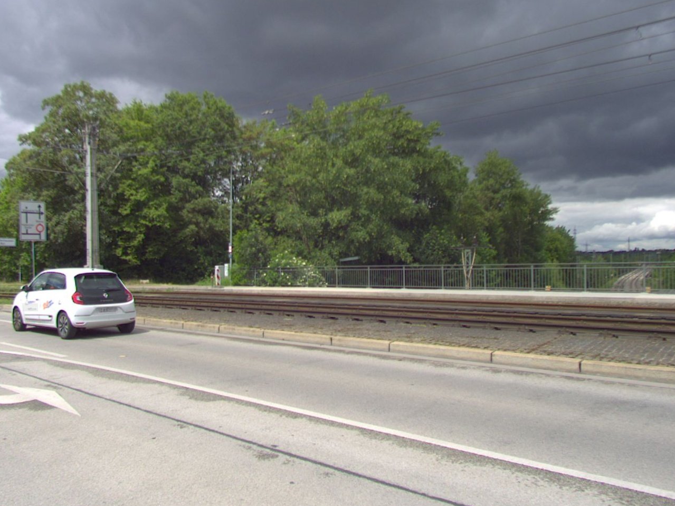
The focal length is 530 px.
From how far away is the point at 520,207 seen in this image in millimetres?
64576

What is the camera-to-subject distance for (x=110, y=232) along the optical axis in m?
41.7

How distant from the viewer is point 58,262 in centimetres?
4768

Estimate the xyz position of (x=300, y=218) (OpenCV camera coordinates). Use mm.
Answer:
(-2345, -2094, 32693)

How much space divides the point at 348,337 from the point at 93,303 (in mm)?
5120

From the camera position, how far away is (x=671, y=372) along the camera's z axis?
22.6 feet

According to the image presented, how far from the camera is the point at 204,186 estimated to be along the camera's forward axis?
4643 cm

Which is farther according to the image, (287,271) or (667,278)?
(287,271)

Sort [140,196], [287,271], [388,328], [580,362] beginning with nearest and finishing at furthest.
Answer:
[580,362] < [388,328] < [287,271] < [140,196]

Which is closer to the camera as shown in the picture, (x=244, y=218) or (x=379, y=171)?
(x=379, y=171)

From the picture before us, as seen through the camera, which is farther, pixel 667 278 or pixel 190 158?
pixel 190 158

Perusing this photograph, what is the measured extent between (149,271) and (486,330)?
4001 centimetres

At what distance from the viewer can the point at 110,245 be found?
1627 inches

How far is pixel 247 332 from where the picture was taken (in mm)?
11439

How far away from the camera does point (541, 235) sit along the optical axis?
7268cm

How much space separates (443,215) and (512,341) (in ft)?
142

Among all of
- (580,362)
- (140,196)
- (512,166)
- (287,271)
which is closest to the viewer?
(580,362)

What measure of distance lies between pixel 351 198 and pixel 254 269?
7662 millimetres

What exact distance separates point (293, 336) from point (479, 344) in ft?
11.8

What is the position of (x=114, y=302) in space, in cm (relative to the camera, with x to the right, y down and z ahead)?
(-458, 98, 1046)

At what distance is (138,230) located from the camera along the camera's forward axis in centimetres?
4700

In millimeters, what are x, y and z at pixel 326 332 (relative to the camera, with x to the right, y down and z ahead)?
(-249, 1608, 10991)

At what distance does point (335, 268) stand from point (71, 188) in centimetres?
2471
